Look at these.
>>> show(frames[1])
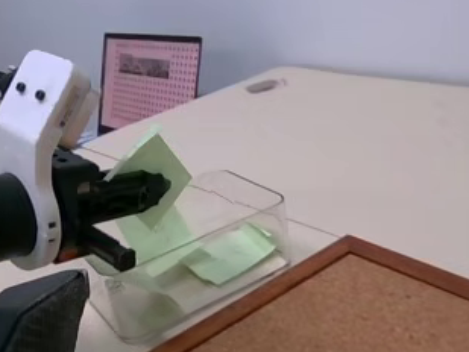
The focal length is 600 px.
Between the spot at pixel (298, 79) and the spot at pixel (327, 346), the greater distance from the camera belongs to the spot at pixel (298, 79).
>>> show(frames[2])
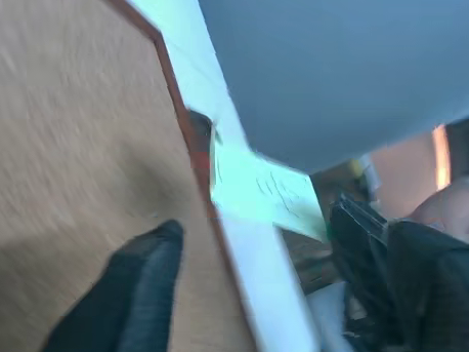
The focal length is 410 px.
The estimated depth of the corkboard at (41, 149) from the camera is 14.4 centimeters.
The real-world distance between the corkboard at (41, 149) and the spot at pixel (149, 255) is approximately 8.6 centimeters.
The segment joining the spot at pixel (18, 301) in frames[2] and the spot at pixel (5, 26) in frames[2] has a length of 9.9 centimeters.
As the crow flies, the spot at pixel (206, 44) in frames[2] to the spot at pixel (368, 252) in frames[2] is 45.8 centimeters.
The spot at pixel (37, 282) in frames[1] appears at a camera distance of 8.8 centimeters.
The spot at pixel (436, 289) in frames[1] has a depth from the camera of 34.9 centimeters.
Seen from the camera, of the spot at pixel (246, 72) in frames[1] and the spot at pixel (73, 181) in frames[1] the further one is the spot at pixel (246, 72) in frames[1].
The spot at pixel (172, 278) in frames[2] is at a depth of 9.8 centimeters.
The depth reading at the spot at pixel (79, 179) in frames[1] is 32.5 centimeters.
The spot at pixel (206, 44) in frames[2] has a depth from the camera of 56.8 centimeters.
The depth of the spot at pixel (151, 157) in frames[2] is 22.8 centimeters.
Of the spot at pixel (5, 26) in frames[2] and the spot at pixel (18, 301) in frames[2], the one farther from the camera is the spot at pixel (5, 26) in frames[2].
